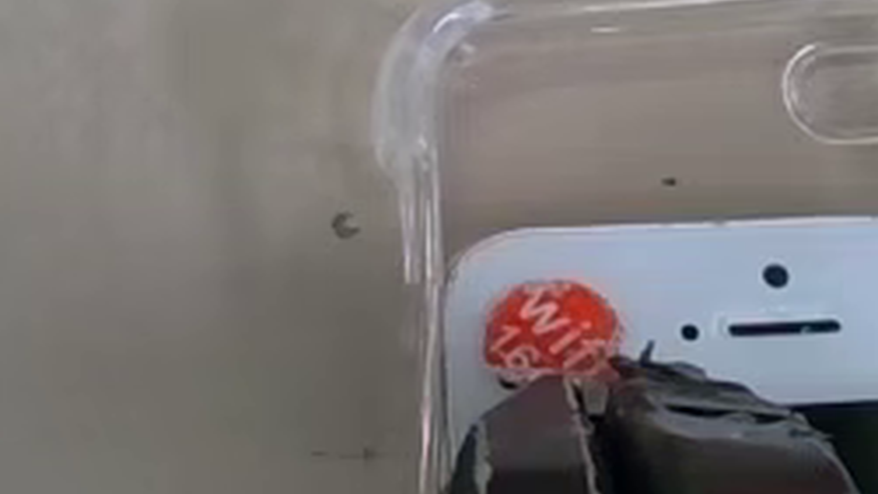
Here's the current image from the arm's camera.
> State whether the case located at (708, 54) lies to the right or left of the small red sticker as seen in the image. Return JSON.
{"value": "right"}
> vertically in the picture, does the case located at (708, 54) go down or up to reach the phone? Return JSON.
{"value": "down"}
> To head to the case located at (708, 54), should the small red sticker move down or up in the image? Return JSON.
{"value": "up"}
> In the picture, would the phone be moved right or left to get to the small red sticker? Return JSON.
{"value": "left"}
